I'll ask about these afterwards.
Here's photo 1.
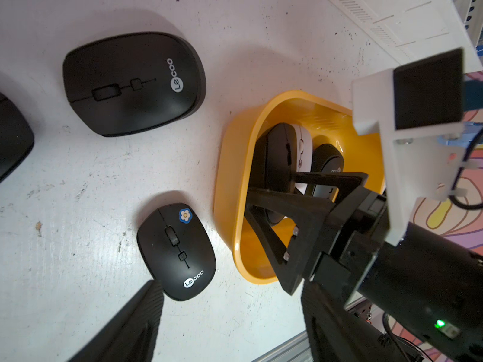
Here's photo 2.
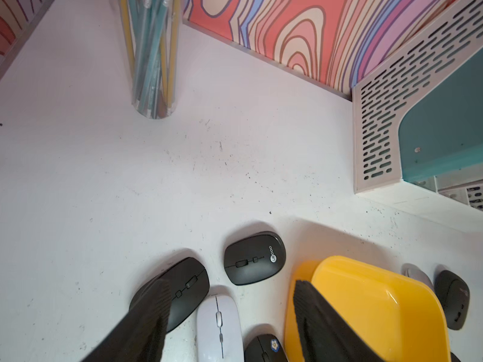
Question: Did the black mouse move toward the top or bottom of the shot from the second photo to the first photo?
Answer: Top.

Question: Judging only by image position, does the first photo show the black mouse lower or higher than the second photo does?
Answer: Higher.

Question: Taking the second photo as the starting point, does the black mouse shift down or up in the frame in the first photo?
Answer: Up.

